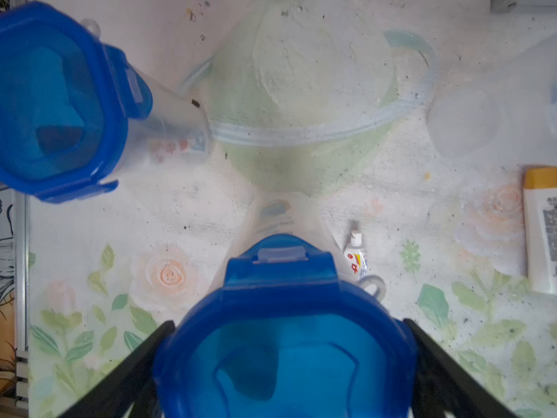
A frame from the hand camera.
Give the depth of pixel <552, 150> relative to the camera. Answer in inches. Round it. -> 9
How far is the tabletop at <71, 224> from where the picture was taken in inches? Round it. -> 12
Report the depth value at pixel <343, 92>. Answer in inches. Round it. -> 9
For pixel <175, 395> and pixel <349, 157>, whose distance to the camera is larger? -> pixel <349, 157>
